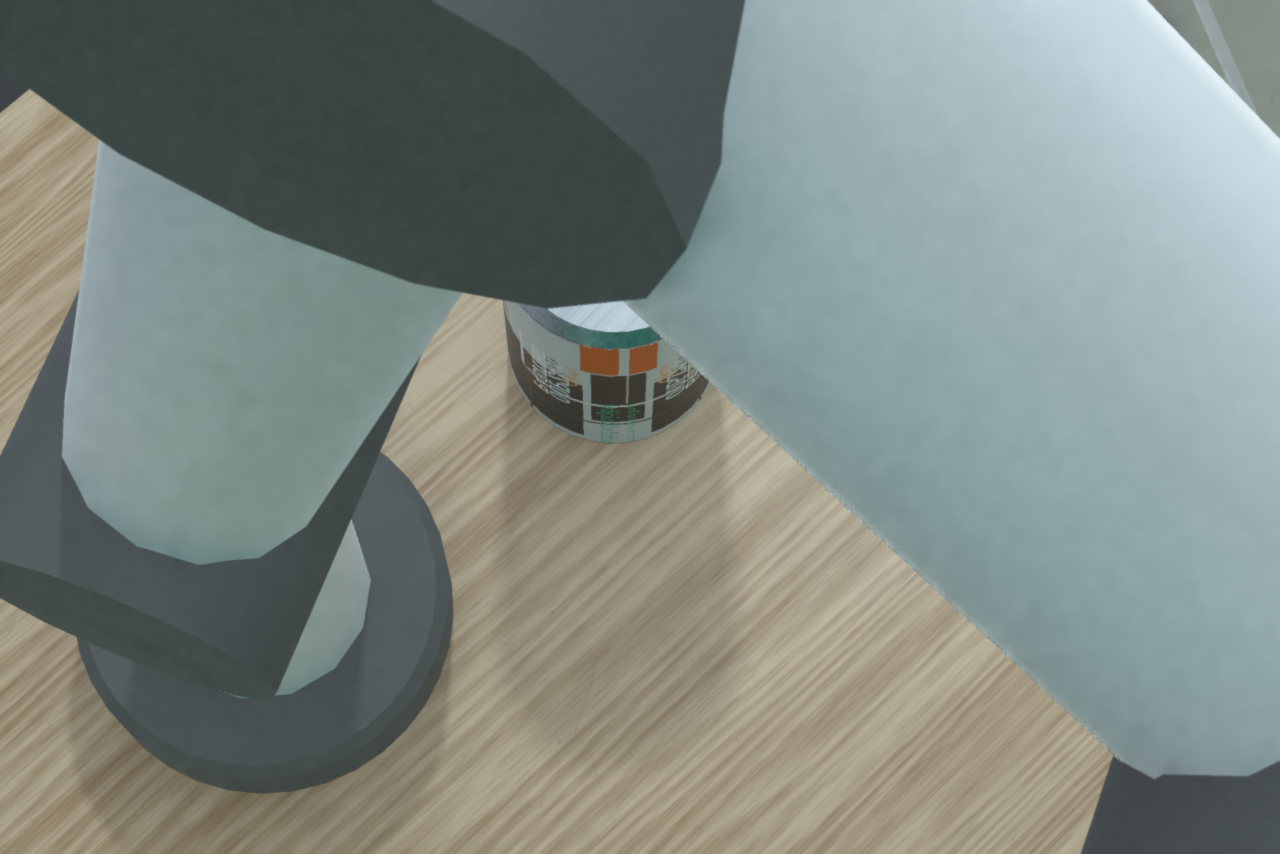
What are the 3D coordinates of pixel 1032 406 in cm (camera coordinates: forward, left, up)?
(31.3, -4.6, 0.2)

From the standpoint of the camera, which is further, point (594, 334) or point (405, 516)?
point (405, 516)

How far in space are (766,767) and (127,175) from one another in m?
0.506

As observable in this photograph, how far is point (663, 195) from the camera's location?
288mm

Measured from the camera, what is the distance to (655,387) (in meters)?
0.878

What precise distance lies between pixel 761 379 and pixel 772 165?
33 mm

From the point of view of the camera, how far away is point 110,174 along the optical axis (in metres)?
0.451

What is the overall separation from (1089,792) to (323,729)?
0.843 ft

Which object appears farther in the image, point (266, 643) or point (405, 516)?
point (405, 516)

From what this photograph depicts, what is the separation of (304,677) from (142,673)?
0.055 meters

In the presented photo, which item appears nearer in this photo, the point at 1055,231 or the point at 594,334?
the point at 1055,231

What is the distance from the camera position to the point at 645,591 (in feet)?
3.011

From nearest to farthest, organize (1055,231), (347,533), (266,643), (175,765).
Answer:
(1055,231) → (266,643) → (347,533) → (175,765)

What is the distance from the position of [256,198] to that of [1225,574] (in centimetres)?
12.9

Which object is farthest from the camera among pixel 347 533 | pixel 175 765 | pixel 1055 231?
pixel 175 765

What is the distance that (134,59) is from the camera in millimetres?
309

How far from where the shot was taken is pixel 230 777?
0.866 metres

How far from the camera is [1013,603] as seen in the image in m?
0.335

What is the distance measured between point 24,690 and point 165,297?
470mm

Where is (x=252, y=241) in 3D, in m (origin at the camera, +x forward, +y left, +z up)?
(0.408, 0.059, 0.028)

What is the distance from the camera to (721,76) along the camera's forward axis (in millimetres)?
295

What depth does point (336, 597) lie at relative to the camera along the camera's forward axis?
81.8 centimetres

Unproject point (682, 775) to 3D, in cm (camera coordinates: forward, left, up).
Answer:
(89.9, -1.4, -11.7)
